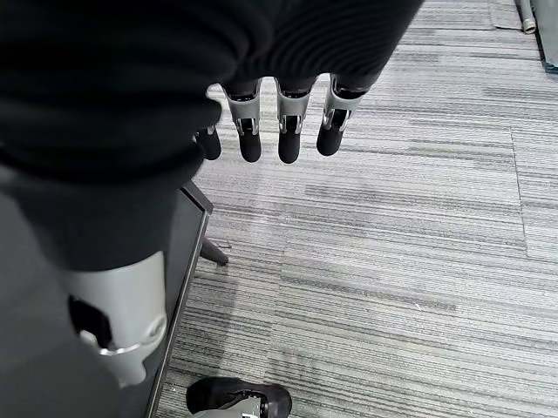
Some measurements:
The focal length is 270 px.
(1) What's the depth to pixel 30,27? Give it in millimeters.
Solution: It's 44 mm away.
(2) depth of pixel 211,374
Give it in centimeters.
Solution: 55.5 cm from the camera.
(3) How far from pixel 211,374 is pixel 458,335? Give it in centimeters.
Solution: That's roughly 47.3 cm.
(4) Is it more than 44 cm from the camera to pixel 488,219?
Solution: yes
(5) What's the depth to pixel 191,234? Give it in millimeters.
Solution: 352 mm from the camera.
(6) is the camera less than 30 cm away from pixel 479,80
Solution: no
